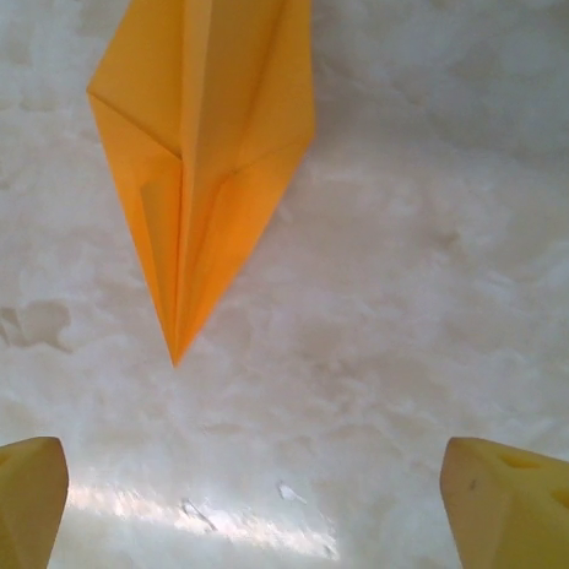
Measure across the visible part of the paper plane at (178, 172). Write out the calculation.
Real size ≈ 8.6 cm
Edges: (112, 172), (294, 172)
Apparent size = 294 - 112 = 182 px
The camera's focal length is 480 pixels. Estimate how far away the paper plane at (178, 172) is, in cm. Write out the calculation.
Distance = focal length · real size / apparent size = 480 · 8.6 / 182 = 22.7 cm
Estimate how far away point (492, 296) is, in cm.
24.2
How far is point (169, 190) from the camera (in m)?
0.228
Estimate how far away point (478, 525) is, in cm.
8.1
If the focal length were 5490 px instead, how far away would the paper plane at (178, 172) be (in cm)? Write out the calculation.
Distance = focal length · real size / apparent size = 5490 · 8.6 / 182 = 259.4 cm
